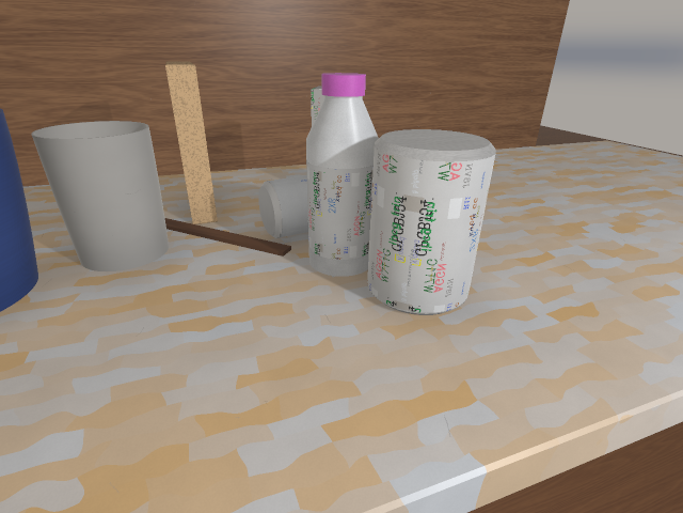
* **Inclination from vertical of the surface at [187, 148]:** 0 deg
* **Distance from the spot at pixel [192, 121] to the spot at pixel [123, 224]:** 118 millimetres
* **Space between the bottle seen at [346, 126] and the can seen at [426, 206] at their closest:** 8 millimetres
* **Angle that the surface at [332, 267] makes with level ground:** 90 deg
